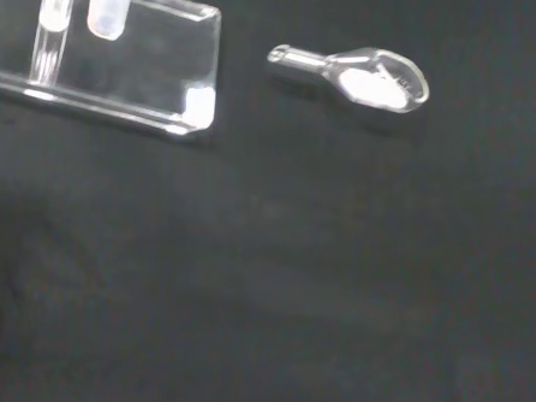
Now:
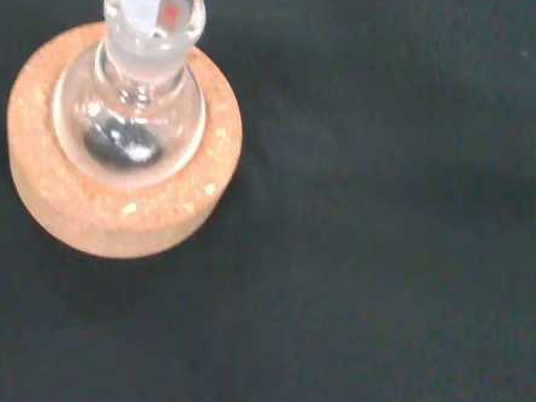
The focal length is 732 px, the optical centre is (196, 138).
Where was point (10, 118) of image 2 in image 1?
out of view
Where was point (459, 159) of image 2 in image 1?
[189, 288]
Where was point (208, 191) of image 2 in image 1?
out of view
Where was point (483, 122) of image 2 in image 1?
[213, 255]
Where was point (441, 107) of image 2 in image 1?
[179, 244]
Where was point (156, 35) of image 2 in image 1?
out of view
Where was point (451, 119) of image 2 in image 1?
[186, 254]
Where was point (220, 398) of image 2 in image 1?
out of view
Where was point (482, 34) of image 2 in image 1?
[220, 181]
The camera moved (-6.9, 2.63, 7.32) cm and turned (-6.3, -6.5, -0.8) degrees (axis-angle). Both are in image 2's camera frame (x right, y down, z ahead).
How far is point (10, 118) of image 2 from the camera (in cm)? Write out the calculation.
Same point in image 1: out of view, so can't triangulate
Depth ≈ 23.5 cm
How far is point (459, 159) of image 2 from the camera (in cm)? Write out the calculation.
Same point in image 1: (189, 288)
Lens distortion: small
With the camera's turn undone = (189, 288) rotated by (6.3, 6.5, 0.8) degrees = (270, 207)
Disparity in x = 270 - 459 = -189 px
Pixels from centre = 270 - 196 = 74 px
Depth = (focal length × move right - pixels from centre × move ahead) / disparity = (732 × (-6.9) - 74 × 7.32) / (-189) = (-5050.8 - 541.68) / (-189) = -5592.48 / (-189) = 29.6 cm
